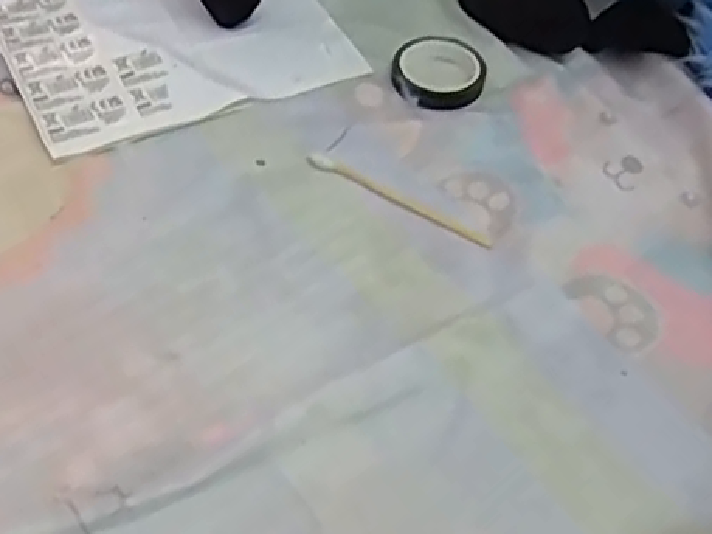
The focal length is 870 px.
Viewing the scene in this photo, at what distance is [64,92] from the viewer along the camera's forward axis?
419 millimetres

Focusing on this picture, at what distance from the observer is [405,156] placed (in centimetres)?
41.6

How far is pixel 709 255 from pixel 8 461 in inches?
11.95

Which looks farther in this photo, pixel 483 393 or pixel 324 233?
pixel 324 233

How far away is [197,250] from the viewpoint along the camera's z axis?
0.375m

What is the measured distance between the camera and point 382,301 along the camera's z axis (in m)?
0.361

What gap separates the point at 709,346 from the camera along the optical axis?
0.361m

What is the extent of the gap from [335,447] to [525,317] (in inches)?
3.96

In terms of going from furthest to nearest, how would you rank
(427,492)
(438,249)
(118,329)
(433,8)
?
1. (433,8)
2. (438,249)
3. (118,329)
4. (427,492)

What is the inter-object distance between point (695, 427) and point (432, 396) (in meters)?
0.104

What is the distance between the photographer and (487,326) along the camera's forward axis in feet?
1.155

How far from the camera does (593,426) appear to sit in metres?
0.334

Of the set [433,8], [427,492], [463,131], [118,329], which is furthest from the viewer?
[433,8]

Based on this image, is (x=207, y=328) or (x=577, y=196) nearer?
(x=207, y=328)

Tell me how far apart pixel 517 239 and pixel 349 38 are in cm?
16.0

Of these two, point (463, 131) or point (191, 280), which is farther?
point (463, 131)

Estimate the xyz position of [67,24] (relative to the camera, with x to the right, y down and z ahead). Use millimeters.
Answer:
(-146, -123, 442)

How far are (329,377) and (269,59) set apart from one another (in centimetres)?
19.3

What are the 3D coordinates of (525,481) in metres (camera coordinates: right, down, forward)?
(0.062, 0.079, 0.318)

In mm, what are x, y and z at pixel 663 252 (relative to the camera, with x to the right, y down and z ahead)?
(140, -7, 393)

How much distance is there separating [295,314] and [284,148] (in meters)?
0.096

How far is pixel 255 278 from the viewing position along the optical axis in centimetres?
36.7

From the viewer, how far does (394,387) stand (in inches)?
13.09
